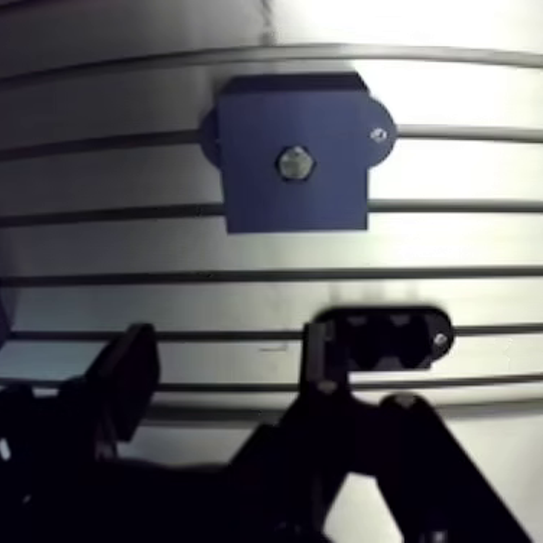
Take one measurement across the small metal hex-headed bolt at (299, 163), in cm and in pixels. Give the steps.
Physical size ≈ 1.8 cm
Endpoints: (277, 163), (315, 163)
Apparent size = 315 - 277 = 38 px
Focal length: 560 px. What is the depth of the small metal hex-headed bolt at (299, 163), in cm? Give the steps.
Distance = focal length × physical size / apparent size = 560 × 1.8 / 38 = 26.5 cm
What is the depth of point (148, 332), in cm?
16.6
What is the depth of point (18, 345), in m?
0.406
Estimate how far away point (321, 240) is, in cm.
36.7
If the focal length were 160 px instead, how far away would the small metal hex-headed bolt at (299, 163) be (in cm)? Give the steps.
Distance = focal length × physical size / apparent size = 160 × 1.8 / 38 = 7.6 cm
